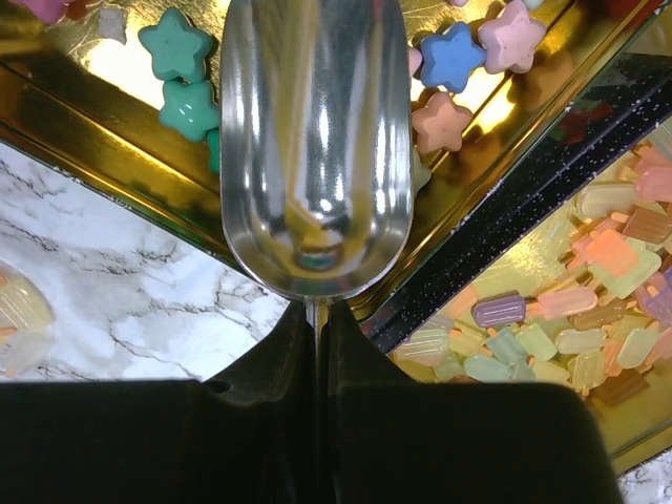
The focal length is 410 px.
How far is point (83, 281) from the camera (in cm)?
20.2
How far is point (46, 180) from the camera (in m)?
0.176
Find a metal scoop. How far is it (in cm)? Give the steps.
Location: (316, 102)
Opposite edges: (221, 150), (410, 150)
Span in pixels = 410 − 221 = 189 px
Actual span ≈ 5.8 cm
Distance from the camera = focal length × actual span / span in pixels = 410 × 5.8 / 189 = 12.6 cm
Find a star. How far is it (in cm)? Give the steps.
Location: (509, 37)
Opposite edges: (491, 21), (532, 67)
Span in pixels = √((532 − 491)² + (67 − 21)²) = 62 px
Actual span ≈ 2.2 cm
Distance from the camera = focal length × actual span / span in pixels = 410 × 2.2 / 62 = 14.5 cm
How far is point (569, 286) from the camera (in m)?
0.213
